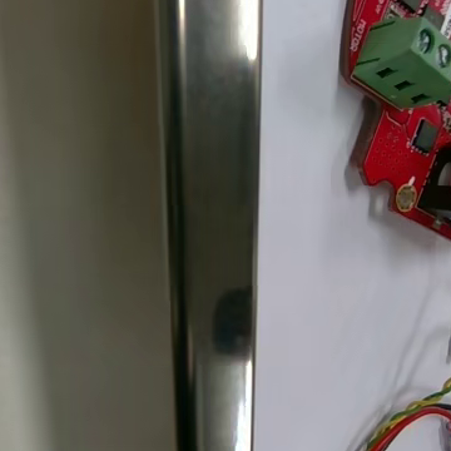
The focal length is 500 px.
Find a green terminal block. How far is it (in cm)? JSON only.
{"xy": [412, 60], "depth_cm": 11.8}
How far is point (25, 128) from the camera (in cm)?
10.1
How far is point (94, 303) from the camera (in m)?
0.120
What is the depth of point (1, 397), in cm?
11.6
